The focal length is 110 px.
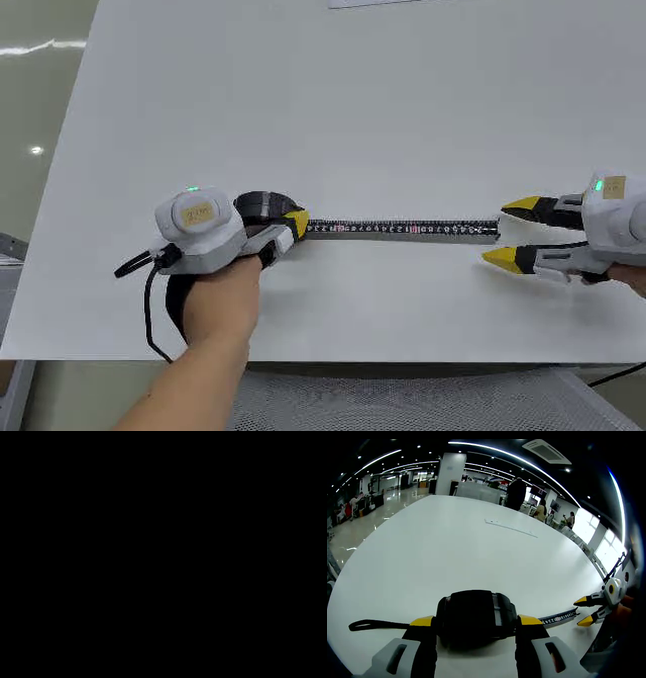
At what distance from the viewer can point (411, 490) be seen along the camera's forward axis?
10.769 ft

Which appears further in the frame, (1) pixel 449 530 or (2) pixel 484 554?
(1) pixel 449 530

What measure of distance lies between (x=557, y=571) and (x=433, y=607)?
0.402m

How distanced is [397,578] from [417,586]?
0.154 feet

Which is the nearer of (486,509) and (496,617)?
(496,617)

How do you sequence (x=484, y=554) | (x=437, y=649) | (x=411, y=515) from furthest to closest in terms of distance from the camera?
1. (x=411, y=515)
2. (x=484, y=554)
3. (x=437, y=649)

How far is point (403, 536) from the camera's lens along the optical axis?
0.236m

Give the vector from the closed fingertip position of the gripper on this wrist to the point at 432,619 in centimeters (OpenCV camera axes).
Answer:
(-5.1, -0.5, -3.0)

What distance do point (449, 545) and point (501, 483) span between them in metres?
6.575

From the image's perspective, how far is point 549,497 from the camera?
4154mm

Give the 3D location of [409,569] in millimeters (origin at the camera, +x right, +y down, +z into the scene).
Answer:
(-141, 10, 174)

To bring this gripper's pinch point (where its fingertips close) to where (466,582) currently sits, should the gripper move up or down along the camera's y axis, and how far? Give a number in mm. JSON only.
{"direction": "up", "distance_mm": 25}

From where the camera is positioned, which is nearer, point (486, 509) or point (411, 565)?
point (411, 565)

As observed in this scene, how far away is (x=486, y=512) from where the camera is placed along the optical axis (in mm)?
559

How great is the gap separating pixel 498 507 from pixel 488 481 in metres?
5.663

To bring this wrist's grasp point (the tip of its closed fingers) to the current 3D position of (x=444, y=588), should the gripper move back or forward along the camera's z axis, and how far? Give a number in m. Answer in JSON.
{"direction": "forward", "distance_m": 0.055}

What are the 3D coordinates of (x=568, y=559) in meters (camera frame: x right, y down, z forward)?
(0.524, -0.033, 0.469)

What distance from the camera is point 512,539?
0.379 metres

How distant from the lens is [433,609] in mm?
139

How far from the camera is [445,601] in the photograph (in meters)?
0.086

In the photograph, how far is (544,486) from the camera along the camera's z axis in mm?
4224

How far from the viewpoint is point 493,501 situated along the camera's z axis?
0.939 meters

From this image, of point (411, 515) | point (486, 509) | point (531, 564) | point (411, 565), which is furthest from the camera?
point (486, 509)

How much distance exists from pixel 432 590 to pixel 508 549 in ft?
0.801

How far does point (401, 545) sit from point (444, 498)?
2.148 ft

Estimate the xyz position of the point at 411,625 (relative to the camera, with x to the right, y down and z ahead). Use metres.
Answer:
(-0.064, 0.056, 0.069)

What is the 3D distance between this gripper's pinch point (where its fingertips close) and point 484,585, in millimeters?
86
